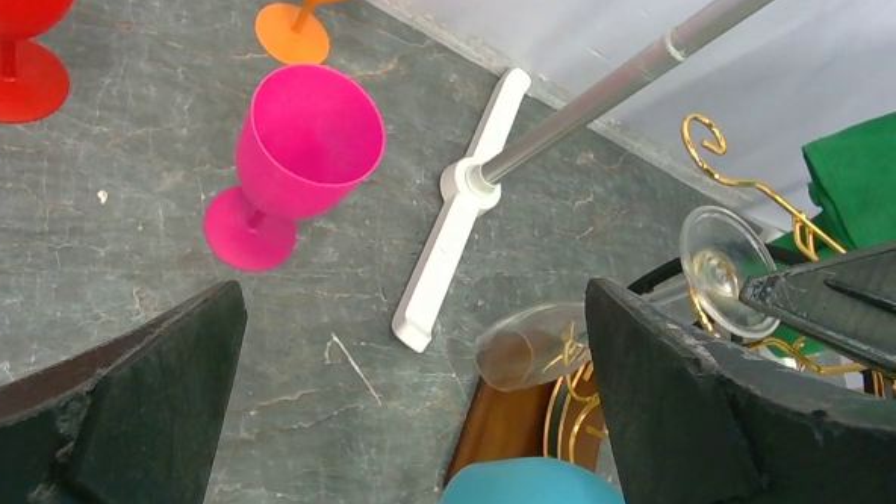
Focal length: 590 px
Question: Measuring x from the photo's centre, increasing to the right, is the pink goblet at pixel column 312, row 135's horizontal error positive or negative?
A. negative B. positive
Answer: A

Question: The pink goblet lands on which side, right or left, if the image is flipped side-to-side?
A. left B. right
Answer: B

